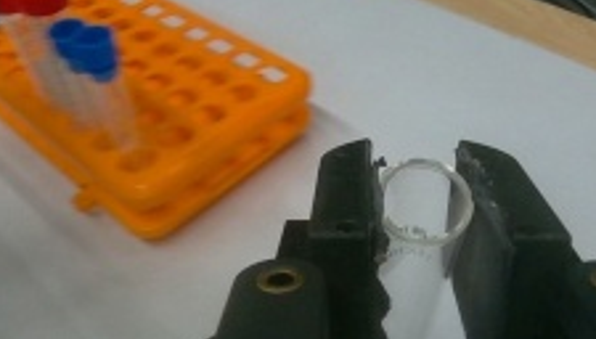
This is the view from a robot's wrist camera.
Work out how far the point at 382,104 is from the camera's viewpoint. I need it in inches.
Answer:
14.7 inches.
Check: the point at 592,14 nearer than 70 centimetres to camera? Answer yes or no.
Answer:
No.
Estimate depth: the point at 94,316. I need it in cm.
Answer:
28.2 centimetres.
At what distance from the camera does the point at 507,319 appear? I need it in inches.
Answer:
2.9 inches.
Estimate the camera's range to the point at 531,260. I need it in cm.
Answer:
6.8 centimetres.
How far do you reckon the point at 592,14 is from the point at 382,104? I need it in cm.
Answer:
146.3 centimetres.
